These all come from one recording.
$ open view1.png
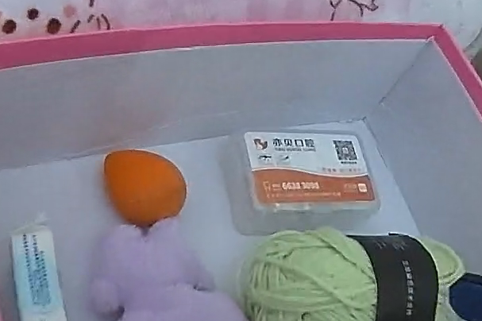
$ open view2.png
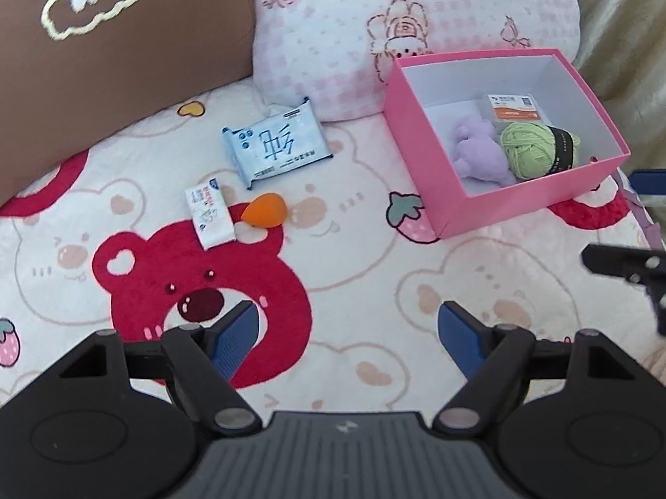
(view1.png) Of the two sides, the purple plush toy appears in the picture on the left.
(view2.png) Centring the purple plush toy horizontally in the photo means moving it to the left.
